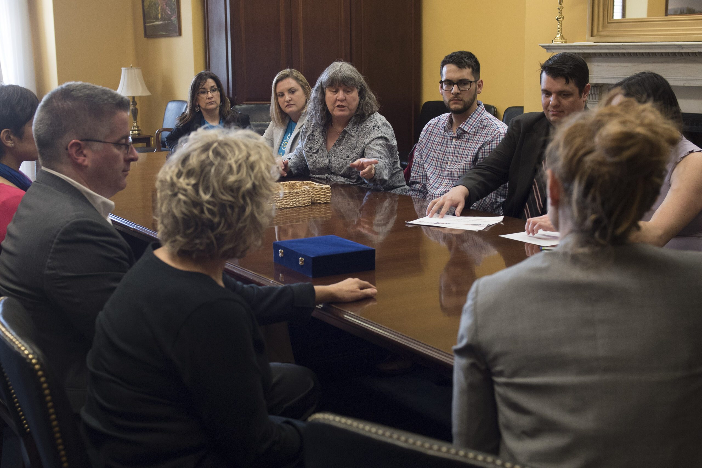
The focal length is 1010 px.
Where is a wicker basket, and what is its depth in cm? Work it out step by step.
Location: (302, 193)
Opposite edges: (273, 197), (331, 191)
Size in pixels = sqrt((331 - 273)^2 + (197 - 191)^2) = 58 px
Real size ≈ 22.0 cm
Distance from the camera = focal length * real size / size in pixels = 1010 * 22.0 / 58 = 383.1 cm
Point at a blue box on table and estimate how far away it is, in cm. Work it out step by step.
Location: (323, 255)
Opposite edges: (273, 253), (375, 258)
Size in pixels = sqrt((375 - 273)^2 + (258 - 253)^2) = 102 px
Real size ≈ 28.5 cm
Distance from the camera = focal length * real size / size in pixels = 1010 * 28.5 / 102 = 282.2 cm
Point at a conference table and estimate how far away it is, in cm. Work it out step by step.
Location: (399, 271)
Opposite edges: (114, 197), (532, 253)
Size in pixels = sqrt((532 - 114)^2 + (253 - 197)^2) = 422 px
Real size ≈ 124.0 cm
Distance from the camera = focal length * real size / size in pixels = 1010 * 124.0 / 422 = 296.8 cm
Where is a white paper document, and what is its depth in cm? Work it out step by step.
Location: (458, 221)
Opposite edges: (407, 221), (501, 220)
Size in pixels = sqrt((501 - 407)^2 + (221 - 220)^2) = 94 px
Real size ≈ 32.1 cm
Distance from the camera = focal length * real size / size in pixels = 1010 * 32.1 / 94 = 344.9 cm
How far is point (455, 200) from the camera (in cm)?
364.5
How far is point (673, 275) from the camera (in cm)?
198.3
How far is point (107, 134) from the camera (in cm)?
286.3
